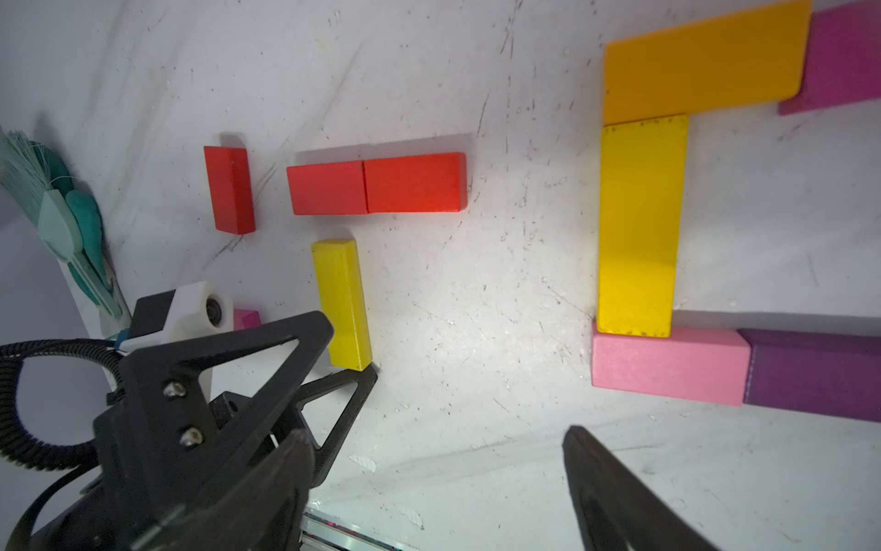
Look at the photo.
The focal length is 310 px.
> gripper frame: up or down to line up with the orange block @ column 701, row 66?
It's up in the gripper's frame.
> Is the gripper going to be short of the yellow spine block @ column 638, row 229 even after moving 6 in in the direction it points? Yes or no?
No.
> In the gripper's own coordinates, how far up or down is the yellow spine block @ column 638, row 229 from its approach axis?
Shift 4.2 cm up.
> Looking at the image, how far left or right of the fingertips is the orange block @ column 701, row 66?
9.8 cm to the right, roughly.
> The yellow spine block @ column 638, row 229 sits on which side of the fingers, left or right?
Right!
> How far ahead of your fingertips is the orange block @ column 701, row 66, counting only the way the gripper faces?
That'd be 7.2 cm.
